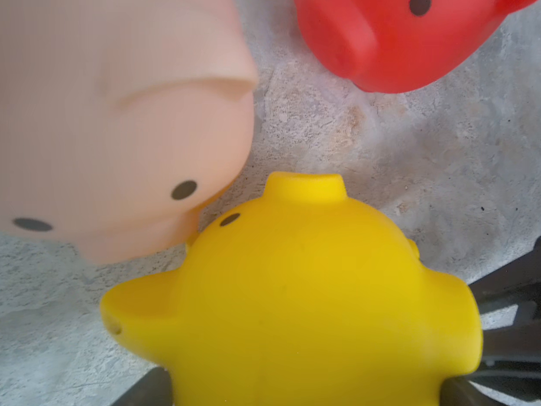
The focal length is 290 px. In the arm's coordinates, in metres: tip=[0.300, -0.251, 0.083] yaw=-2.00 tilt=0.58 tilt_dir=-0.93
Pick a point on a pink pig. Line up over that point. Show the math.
Pink pig: at (79, 72)
Going straight down, the gripper lands at: (302, 375)
Error right in the picture ≈ -0.055 m
Error up in the picture ≈ 0.078 m
Picture right, in the arm's axes = (cos(yaw), sin(yaw)) = (cos(-2.00), sin(-2.00)) = (-0.416, -0.909)
Picture up, in the arm's axes = (-sin(yaw), cos(yaw)) = (0.909, -0.416)
Move = error right × picture right + error up × picture up = -0.055 × (-0.416, -0.909) + 0.078 × (0.909, -0.416) = (0.094, 0.018) m
Target = tip + move = (0.300, -0.251) + (0.094, 0.018) = (0.394, -0.233) m
Length of the move = √(0.094² + 0.018²) = 0.096 m
Lined up before the move (within 0.02 m)? 0.096 ≥ 0.02, so no
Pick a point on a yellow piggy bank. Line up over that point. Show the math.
Yellow piggy bank: at (304, 330)
Going straight down, the gripper lands at: (302, 375)
Error right in the picture ≈ -0.005 m
Error up in the picture ≈ 0.020 m
Picture right, in the arm's axes = (cos(yaw), sin(yaw)) = (cos(-2.00), sin(-2.00)) = (-0.416, -0.909)
Picture up, in the arm's axes = (-sin(yaw), cos(yaw)) = (0.909, -0.416)
Move = error right × picture right + error up × picture up = -0.005 × (-0.416, -0.909) + 0.020 × (0.909, -0.416) = (0.020, -0.004) m
Target = tip + move = (0.300, -0.251) + (0.020, -0.004) = (0.320, -0.255) m
Length of the move = √(0.020² + (-0.004)²) = 0.02040 m
Lined up before the move (within 0.02 m)? 0.02040 ≥ 0.02, so no
